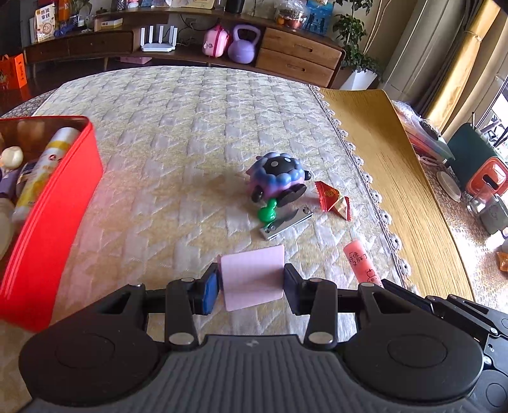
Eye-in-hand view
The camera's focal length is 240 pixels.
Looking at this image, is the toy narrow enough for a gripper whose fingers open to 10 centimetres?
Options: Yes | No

Yes

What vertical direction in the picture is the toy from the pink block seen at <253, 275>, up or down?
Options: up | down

up

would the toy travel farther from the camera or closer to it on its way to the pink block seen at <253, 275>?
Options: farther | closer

closer

